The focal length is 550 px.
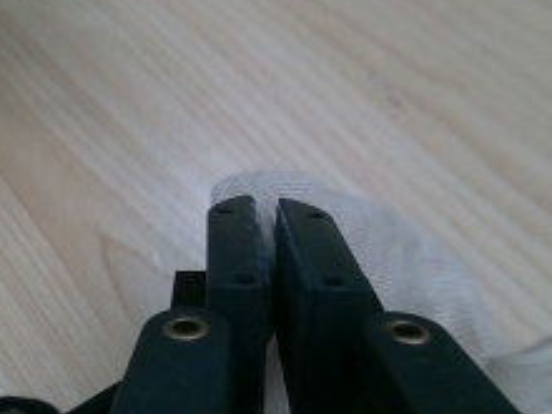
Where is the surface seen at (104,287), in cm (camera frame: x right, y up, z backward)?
(-4.4, -2.0, -13.4)

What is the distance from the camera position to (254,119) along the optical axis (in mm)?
176

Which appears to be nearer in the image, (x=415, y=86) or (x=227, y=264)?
(x=227, y=264)

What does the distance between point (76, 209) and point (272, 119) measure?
0.224 feet

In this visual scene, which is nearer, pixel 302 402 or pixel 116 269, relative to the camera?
pixel 302 402

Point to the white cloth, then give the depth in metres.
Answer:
(427,274), 0.147 metres

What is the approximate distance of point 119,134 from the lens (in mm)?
163

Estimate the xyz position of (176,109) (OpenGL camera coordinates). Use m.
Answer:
(-0.032, 0.031, -0.172)

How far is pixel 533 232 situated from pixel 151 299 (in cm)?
11.3

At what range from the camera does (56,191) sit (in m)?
0.148

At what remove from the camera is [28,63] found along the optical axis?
173 mm

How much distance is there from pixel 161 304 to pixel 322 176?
6.3 centimetres

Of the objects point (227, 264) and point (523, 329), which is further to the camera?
point (523, 329)

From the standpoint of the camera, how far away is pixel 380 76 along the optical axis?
19.7 cm

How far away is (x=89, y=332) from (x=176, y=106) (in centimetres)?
7.9

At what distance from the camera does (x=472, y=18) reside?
22.5 cm

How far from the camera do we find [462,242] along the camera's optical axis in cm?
16.3

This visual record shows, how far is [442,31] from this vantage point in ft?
0.714
